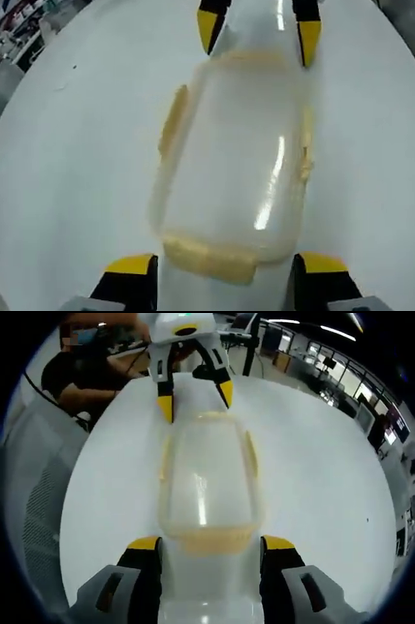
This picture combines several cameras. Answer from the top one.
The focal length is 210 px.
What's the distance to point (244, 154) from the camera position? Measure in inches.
Looks like 6.1 inches.
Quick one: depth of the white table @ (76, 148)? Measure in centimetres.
It's about 22.7 centimetres away.
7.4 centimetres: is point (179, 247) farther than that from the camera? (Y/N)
Y
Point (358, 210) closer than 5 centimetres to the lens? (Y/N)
N
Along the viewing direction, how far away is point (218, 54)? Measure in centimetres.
Estimated at 21.5 centimetres.
